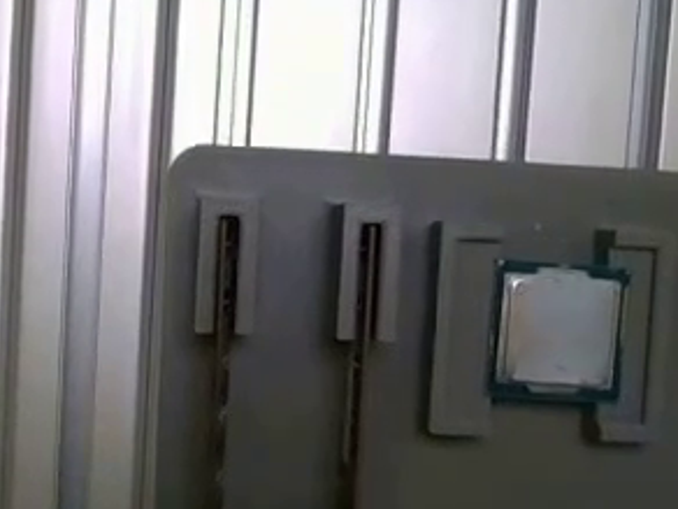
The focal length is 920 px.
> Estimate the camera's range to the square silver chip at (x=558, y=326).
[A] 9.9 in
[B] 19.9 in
A
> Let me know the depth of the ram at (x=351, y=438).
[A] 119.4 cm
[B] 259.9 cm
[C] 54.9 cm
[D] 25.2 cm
D
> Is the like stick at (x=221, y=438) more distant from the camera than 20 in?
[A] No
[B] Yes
A
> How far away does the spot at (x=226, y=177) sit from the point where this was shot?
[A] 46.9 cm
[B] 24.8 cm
B
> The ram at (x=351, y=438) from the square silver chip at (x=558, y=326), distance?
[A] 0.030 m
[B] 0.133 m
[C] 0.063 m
C
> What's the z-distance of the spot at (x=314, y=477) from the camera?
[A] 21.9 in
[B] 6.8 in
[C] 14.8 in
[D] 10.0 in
D
